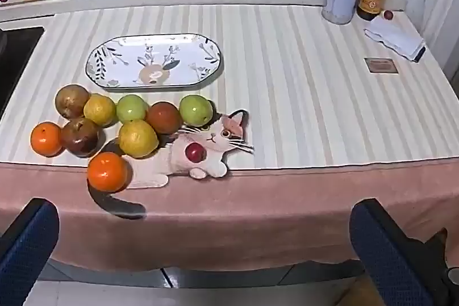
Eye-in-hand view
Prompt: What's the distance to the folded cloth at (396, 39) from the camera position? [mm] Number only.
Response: 750

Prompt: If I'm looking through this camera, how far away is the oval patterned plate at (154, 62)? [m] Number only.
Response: 0.724

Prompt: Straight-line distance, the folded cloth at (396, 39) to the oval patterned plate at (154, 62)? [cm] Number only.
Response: 57.4

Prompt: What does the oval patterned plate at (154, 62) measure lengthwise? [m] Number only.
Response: 0.285

